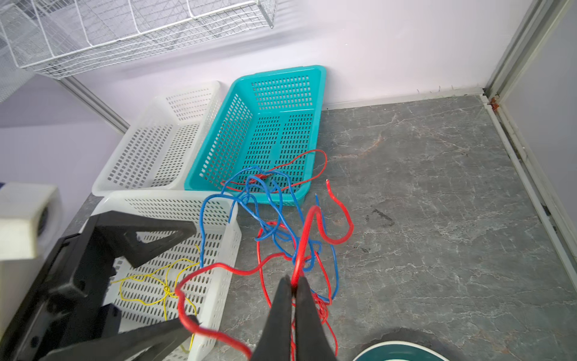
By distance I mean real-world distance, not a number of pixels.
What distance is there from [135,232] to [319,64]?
50.0 centimetres

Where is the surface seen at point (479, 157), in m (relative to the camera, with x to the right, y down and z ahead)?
(0.364, -0.029, 0.392)

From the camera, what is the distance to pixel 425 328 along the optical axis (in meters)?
0.288

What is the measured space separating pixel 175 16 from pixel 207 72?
13.6 cm

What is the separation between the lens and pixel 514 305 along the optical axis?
27.8 centimetres

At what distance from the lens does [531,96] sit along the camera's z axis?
15.41 inches

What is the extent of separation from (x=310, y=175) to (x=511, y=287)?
0.322m

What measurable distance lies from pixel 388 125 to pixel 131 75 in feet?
2.500

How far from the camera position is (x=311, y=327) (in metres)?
0.065

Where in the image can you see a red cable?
(309, 225)

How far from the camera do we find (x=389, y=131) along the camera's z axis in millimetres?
476

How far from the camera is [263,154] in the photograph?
53.6cm

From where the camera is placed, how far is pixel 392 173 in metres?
0.421

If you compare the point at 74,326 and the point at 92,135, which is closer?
the point at 74,326

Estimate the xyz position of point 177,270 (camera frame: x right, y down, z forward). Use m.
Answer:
(-0.240, 0.190, 0.424)

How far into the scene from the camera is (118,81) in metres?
0.649

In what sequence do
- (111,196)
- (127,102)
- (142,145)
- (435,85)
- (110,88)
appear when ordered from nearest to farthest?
(111,196) < (435,85) < (142,145) < (110,88) < (127,102)

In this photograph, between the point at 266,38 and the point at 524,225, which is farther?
the point at 266,38
